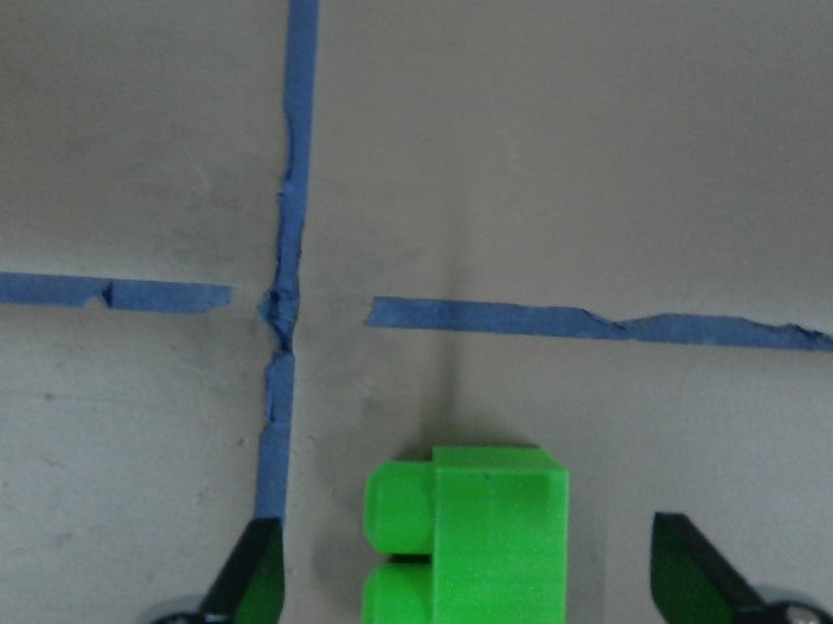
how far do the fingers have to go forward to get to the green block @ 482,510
roughly 0.009 m
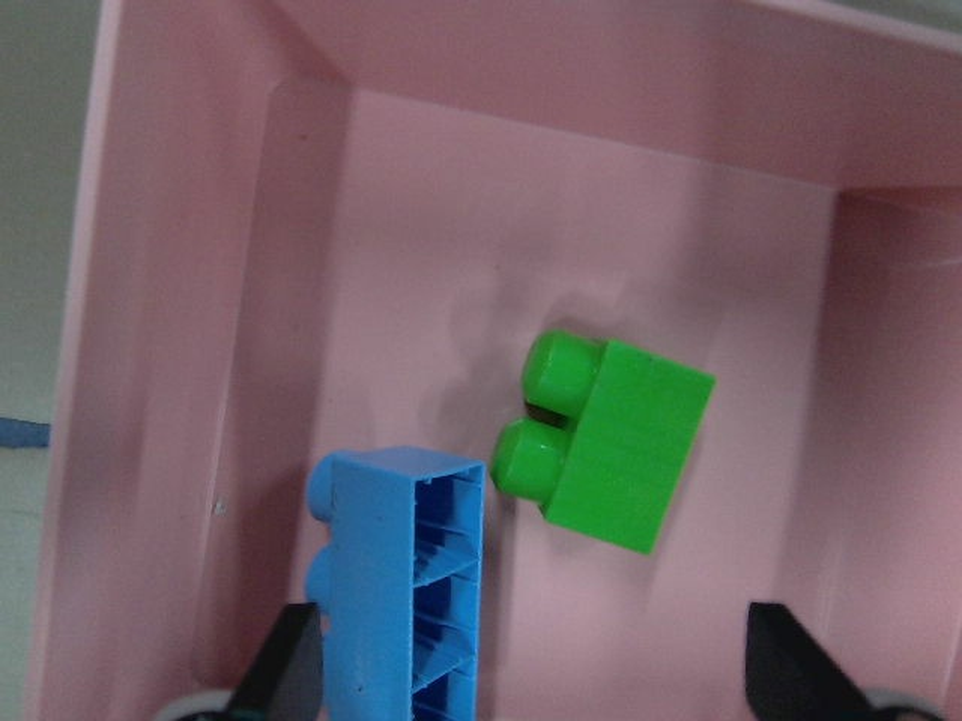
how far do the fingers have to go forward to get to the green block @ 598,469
roughly 0.073 m
